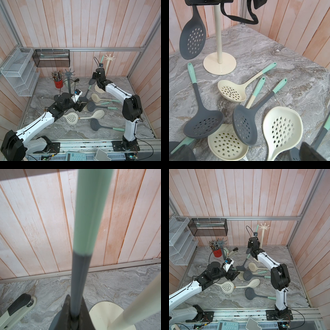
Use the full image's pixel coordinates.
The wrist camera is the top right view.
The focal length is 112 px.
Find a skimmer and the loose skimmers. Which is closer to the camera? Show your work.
Skimmer: at (193, 40), depth: about 28.5 cm
Loose skimmers: at (282, 114), depth: about 32.8 cm
Depths: 28.5 < 32.8
Answer: skimmer
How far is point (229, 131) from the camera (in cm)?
31.5
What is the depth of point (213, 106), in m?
0.36
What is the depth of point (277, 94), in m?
0.42
